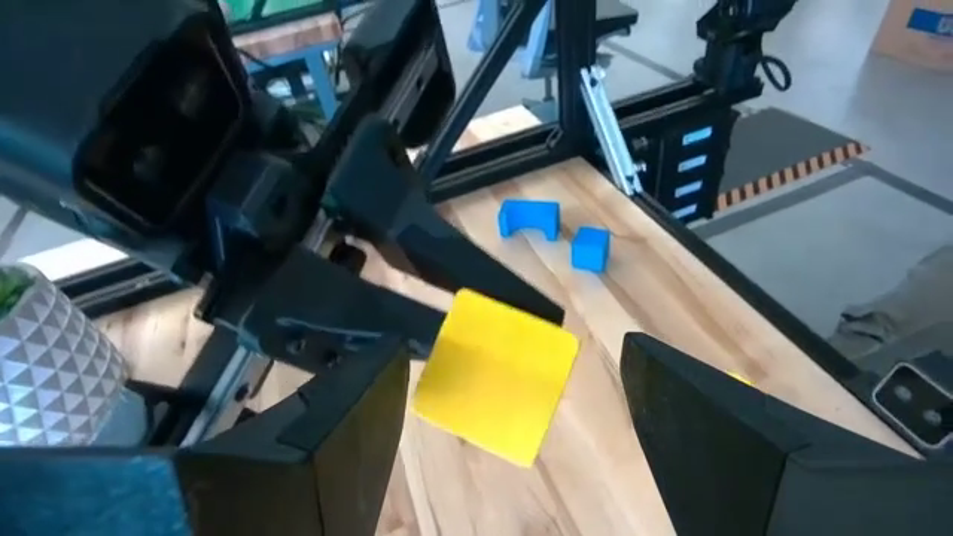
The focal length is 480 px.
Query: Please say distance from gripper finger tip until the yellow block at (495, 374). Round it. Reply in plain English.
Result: Measured at the fingertips, my distance to the yellow block at (495, 374) is 1 cm.
